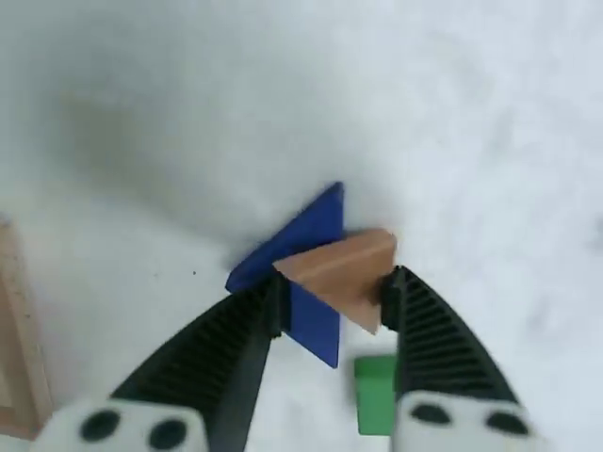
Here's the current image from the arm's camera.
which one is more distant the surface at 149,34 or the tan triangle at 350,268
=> The tan triangle at 350,268.
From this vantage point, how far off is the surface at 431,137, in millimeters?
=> Approximately 90 millimeters.
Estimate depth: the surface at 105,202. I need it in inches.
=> Approximately 4.2 inches.
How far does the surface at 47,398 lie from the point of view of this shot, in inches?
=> Approximately 6.4 inches.
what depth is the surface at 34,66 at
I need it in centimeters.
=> Approximately 8.8 centimeters.
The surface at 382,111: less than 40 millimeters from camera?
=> No.
